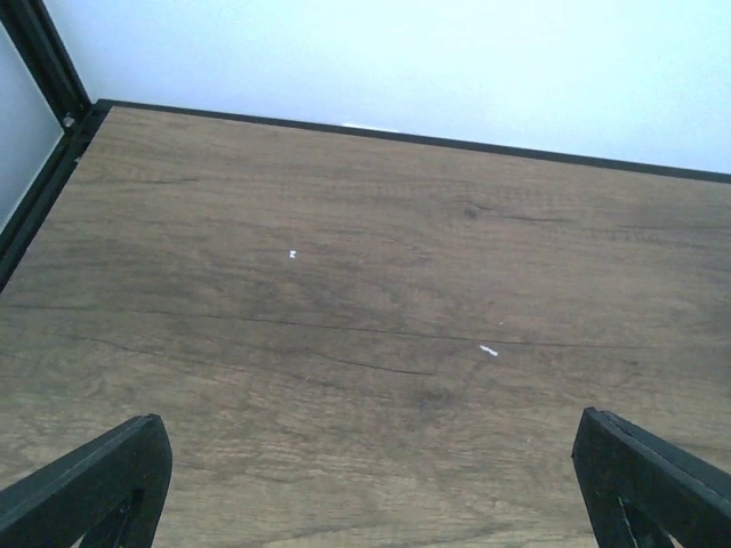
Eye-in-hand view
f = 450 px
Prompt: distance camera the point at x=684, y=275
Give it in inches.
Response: Approximately 16.7 inches.

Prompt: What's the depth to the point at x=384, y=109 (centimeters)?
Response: Approximately 48.6 centimeters.

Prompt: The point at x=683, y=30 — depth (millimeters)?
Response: Approximately 396 millimeters.

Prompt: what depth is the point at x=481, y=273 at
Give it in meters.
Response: Approximately 0.400 meters.

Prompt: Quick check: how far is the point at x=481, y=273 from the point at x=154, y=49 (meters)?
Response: Approximately 0.387 meters.

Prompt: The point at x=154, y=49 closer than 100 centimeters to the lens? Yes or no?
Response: Yes.

